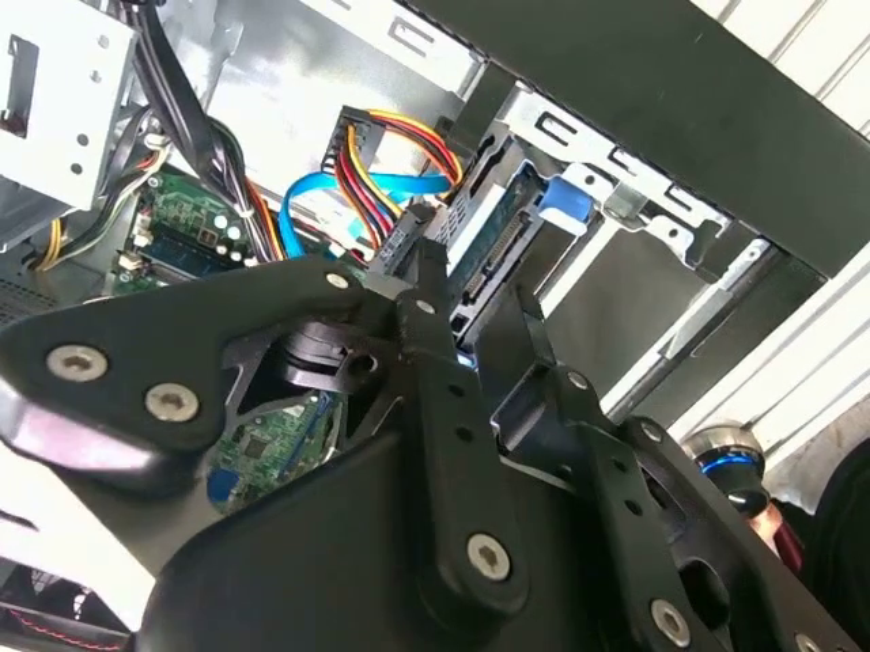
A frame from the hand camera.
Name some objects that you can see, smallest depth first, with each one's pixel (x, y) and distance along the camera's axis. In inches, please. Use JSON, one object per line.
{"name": "silver metal bracket", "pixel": [64, 67], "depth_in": 5.9}
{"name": "multicolored wire bundle", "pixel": [378, 213], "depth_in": 6.4}
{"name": "open metal computer case", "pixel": [718, 268], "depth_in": 6.9}
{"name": "silver metal bracket", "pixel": [625, 190], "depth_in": 7.0}
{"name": "blue flat cable", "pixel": [400, 186], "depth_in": 8.7}
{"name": "multicolored wire bundle", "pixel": [263, 213], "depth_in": 10.6}
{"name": "multicolored wire bundle", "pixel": [124, 189], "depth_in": 12.2}
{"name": "green circuit board", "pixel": [174, 201], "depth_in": 12.6}
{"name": "green circuit board", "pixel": [125, 283], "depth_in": 13.7}
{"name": "green circuit board", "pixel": [269, 451], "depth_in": 17.0}

